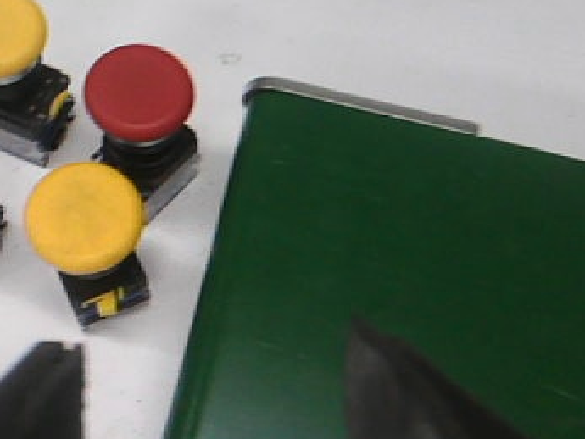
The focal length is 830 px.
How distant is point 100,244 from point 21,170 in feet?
0.348

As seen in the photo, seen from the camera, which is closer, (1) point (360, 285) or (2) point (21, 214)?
(1) point (360, 285)

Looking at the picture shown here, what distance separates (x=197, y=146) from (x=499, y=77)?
0.149 meters

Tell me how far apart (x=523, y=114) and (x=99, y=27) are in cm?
19.4

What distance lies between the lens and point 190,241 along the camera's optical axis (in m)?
0.337

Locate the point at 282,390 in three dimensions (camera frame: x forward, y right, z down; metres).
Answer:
(0.251, -0.003, 0.051)

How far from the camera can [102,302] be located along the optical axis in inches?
11.28

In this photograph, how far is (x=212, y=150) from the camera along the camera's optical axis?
0.355 metres

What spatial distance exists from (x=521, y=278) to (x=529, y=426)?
1.81 inches

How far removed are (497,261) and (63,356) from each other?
19.3 cm

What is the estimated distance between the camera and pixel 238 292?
26.1cm

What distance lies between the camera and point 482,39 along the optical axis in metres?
0.394

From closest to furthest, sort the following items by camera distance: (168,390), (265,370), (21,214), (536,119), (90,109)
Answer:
(265,370) < (90,109) < (168,390) < (21,214) < (536,119)

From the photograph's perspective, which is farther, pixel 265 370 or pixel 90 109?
pixel 90 109

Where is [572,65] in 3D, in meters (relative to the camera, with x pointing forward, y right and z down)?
(0.394, 0.127, -0.071)

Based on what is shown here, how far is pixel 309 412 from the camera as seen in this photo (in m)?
0.250

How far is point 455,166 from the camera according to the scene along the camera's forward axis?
0.288 meters

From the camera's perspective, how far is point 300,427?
0.248 m

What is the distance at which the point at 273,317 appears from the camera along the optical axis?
0.852 feet

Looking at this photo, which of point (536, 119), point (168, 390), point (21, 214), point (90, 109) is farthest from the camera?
point (536, 119)

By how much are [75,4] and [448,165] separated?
194mm

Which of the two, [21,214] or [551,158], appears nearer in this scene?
[551,158]

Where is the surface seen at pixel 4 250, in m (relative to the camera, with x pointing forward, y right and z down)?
(0.327, -0.116, 0.012)
